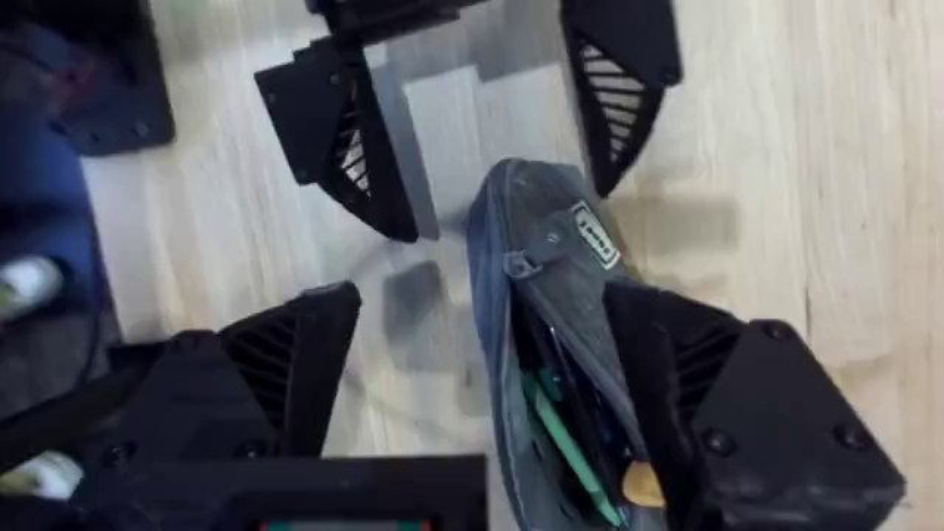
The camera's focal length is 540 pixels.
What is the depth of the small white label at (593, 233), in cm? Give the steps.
Physical size ≈ 3.8 cm
Edges: (573, 206), (615, 263)
Apparent size = √((615 - 573)² + (263 - 206)²) = 71 px
Depth = focal length · physical size / apparent size = 540 · 3.8 / 71 = 28.9 cm
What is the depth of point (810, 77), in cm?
30.6
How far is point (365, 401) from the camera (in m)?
0.361
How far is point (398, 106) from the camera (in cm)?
33.2
